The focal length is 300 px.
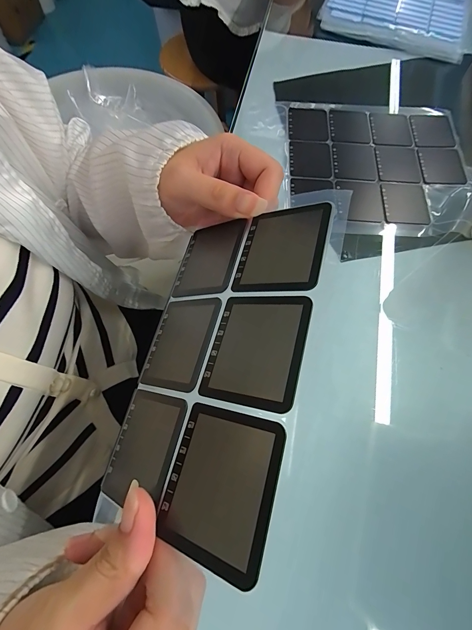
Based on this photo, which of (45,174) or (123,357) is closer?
(45,174)

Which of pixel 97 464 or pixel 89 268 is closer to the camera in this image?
pixel 89 268

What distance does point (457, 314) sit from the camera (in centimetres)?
38.4

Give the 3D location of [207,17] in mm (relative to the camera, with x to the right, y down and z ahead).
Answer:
(-70, -732, 733)

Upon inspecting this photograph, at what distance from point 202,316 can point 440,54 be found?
51.2 centimetres

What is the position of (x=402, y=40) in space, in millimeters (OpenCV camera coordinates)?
(239, -393, 426)

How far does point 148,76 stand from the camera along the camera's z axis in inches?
27.53

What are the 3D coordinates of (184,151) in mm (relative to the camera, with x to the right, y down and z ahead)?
(-35, -112, 204)

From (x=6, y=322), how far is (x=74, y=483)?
0.195m

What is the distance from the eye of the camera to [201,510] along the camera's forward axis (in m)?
0.122

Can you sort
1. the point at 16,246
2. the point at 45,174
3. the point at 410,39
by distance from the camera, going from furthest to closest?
the point at 410,39
the point at 45,174
the point at 16,246

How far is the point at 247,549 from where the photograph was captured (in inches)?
4.21

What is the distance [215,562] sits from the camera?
0.359ft

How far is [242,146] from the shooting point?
0.202m

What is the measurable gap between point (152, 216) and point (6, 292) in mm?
126

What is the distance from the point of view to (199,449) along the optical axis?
134mm

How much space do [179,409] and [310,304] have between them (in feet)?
0.274

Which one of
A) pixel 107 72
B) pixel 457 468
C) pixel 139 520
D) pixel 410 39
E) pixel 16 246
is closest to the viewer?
pixel 139 520

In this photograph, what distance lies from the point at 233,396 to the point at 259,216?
11.0 cm

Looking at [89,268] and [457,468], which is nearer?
[89,268]

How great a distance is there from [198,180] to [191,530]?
187mm

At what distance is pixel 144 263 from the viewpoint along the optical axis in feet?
1.862

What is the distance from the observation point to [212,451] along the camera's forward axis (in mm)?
131
